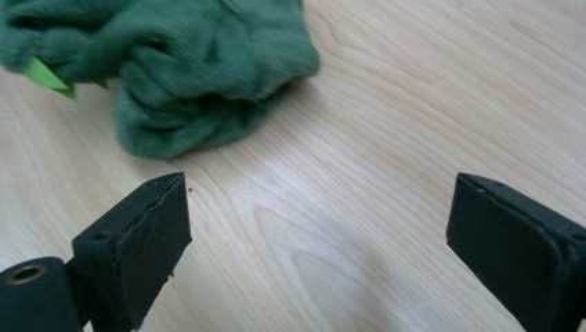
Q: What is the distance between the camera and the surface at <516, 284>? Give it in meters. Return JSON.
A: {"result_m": 0.068}
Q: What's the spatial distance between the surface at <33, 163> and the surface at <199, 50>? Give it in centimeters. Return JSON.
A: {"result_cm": 11.6}
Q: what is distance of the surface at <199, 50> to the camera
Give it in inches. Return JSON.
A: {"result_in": 5.2}
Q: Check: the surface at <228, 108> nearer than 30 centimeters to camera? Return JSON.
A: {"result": true}
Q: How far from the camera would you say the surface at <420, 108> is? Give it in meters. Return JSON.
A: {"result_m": 0.180}
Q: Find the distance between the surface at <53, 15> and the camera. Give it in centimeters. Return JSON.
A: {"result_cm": 13.1}
